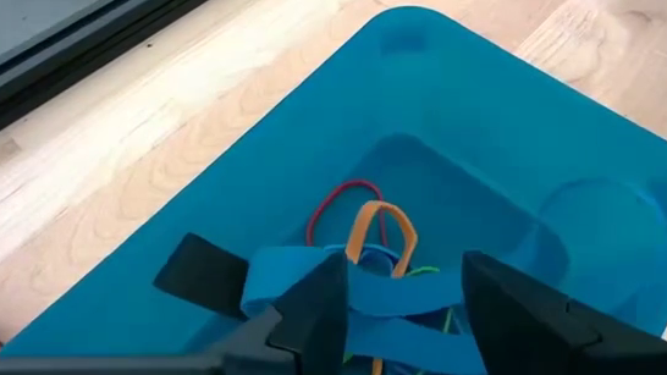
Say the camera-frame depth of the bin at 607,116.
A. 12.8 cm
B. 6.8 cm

A

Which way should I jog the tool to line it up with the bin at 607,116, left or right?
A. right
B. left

A

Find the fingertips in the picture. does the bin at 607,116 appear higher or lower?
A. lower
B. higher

B

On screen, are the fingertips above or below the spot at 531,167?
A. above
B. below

B

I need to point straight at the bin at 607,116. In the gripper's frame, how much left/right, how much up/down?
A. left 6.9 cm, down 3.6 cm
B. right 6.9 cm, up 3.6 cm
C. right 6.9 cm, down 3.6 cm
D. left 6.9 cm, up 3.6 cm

B

